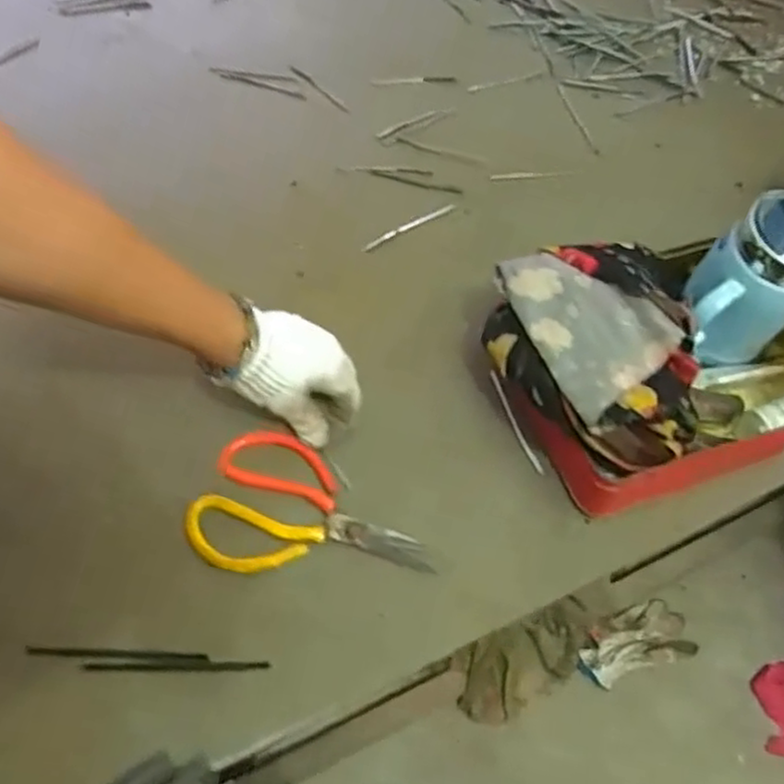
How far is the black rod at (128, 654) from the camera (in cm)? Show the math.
Edges: (25, 652), (209, 657)
Actual size ≈ 12.6 cm
Size in the image = √((209 − 25)² + (657 − 652)²) = 184 px
Focal length ≈ 720 px
Distance = focal length × actual size / size in the image = 720 × 12.6 / 184 = 49.3 cm
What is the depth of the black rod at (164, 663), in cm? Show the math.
Edges: (79, 662), (270, 663)
Actual size ≈ 13.0 cm
Size in the image = √((270 − 79)² + (663 − 662)²) = 191 px
Distance = focal length × actual size / size in the image = 720 × 13.0 / 191 = 49.0 cm
